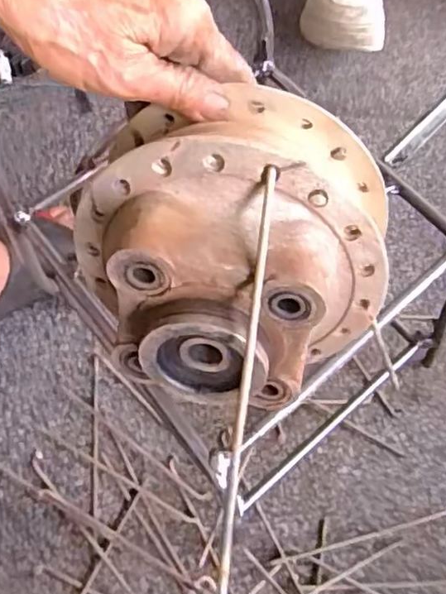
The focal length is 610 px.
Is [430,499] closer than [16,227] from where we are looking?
No

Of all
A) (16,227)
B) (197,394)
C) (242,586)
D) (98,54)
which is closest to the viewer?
(98,54)

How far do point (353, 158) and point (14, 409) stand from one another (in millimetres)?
429

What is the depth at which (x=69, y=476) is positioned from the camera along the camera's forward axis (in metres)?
0.571

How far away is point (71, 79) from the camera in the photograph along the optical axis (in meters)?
0.260

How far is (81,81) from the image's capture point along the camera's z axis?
26.0 centimetres

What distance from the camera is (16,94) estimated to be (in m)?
0.744

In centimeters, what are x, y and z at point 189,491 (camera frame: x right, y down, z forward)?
(-2.8, 16.9, 56.1)

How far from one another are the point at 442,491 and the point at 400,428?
0.064 metres

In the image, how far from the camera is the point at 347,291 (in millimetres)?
304

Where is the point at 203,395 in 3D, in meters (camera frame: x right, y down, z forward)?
(-0.008, 0.045, 0.294)

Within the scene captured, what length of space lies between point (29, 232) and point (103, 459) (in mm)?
232

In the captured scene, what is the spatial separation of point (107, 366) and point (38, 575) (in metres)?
0.180

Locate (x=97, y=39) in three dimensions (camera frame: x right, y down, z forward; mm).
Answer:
(-52, -107, 249)

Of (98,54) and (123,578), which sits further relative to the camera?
(123,578)

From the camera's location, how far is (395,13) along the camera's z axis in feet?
2.701

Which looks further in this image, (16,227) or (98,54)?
(16,227)

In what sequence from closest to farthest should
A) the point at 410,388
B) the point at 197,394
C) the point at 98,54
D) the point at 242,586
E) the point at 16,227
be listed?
the point at 98,54 < the point at 197,394 < the point at 16,227 < the point at 242,586 < the point at 410,388

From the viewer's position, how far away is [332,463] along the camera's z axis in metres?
0.576

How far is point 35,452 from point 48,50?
1.363ft

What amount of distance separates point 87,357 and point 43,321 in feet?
0.197

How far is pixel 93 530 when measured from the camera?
0.550 metres

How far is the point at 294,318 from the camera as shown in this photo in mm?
267
